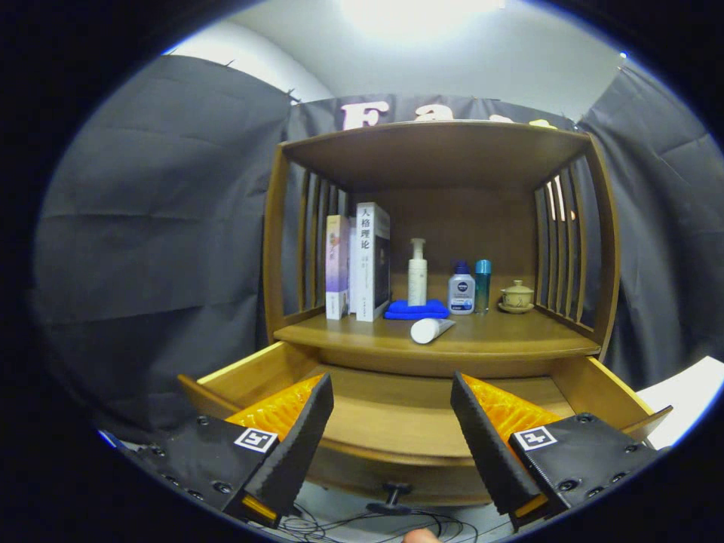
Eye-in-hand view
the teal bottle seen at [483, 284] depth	504 millimetres
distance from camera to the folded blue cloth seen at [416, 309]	492 millimetres
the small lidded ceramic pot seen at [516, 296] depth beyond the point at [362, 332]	76 millimetres
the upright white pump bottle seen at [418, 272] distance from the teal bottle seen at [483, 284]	152 millimetres
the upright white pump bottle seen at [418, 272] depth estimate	543 millimetres
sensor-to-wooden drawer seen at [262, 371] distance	331 millimetres
